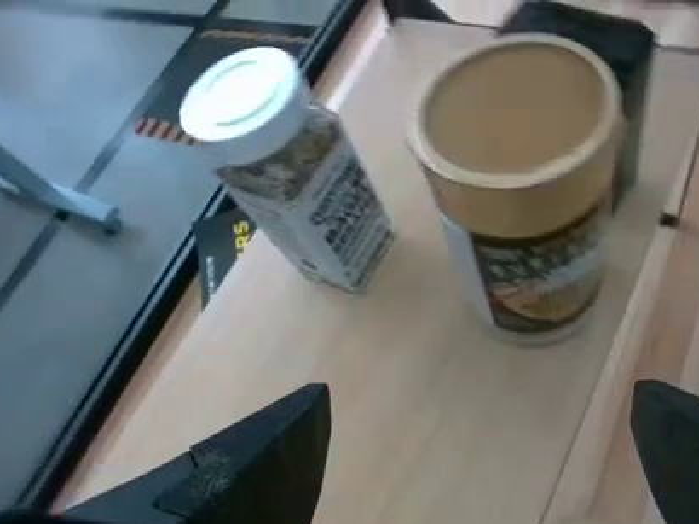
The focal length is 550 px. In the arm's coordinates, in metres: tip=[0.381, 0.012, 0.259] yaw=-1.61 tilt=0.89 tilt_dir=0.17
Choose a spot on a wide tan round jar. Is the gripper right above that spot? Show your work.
Wide tan round jar: at (532, 171)
Going straight down, the gripper lands at: (528, 512)
Gap right in the image ≈ 0.017 m
Gap up in the image ≈ 0.064 m
Image right, in the arm's axes = (cos(yaw), sin(yaw)) = (cos(-1.61), sin(-1.61)) = (-0.039, -0.999)
Image up, in the arm's axes = (-sin(yaw), cos(yaw)) = (0.999, -0.039)
Move = gap right × image right + gap up × image up = 0.017 × (-0.039, -0.999) + 0.064 × (0.999, -0.039) = (0.063, -0.019) m
Goal = tip + move = (0.381, 0.012) + (0.063, -0.019) = (0.444, -0.007) m
Length of the move = √(0.063² + (-0.019)²) = 0.066 m
Lined up (within 0.02 m)? 0.066 ≥ 0.02, so no
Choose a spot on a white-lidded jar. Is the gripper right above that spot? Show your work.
White-lidded jar: at (285, 163)
Going straight down, the gripper lands at: (528, 512)
Gap right in the image ≈ -0.068 m
Gap up in the image ≈ 0.104 m
Image right, in the arm's axes = (cos(yaw), sin(yaw)) = (cos(-1.61), sin(-1.61)) = (-0.039, -0.999)
Image up, in the arm's axes = (-sin(yaw), cos(yaw)) = (0.999, -0.039)
Move = gap right × image right + gap up × image up = -0.068 × (-0.039, -0.999) + 0.104 × (0.999, -0.039) = (0.107, 0.064) m
Goal = tip + move = (0.381, 0.012) + (0.107, 0.064) = (0.488, 0.076) m
Length of the move = √(0.107² + 0.064²) = 0.125 m
Lined up (within 0.02 m)? 0.125 ≥ 0.02, so no
